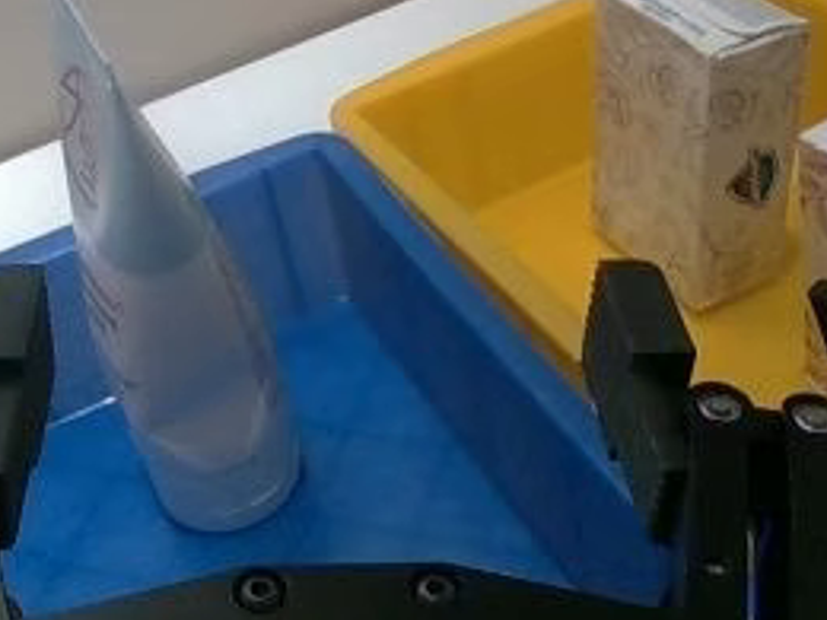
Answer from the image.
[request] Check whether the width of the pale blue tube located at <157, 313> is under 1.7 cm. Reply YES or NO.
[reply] NO
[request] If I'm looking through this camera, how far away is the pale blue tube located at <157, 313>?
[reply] About 32.5 cm
